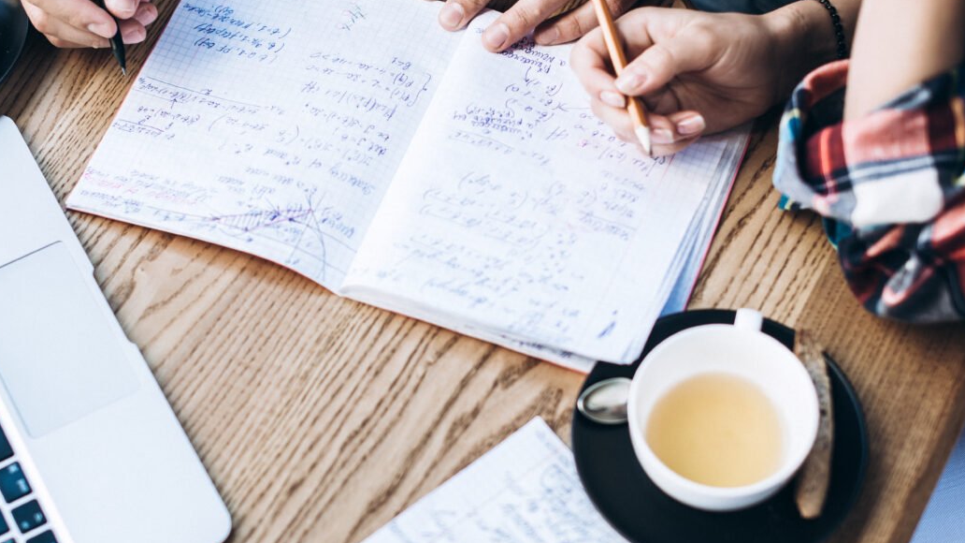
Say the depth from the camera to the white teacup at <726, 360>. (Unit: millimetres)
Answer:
The camera is 735 mm from the white teacup at <726, 360>.
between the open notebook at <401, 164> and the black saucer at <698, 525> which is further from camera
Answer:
The open notebook is deeper.
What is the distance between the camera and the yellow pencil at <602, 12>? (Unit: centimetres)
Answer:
It's 82.6 cm away.
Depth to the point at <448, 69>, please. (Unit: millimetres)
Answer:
I'd say 871 mm.
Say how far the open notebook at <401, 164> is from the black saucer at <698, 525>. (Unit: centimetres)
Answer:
approx 27.8 cm
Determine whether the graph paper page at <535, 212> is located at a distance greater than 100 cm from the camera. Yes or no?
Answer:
No
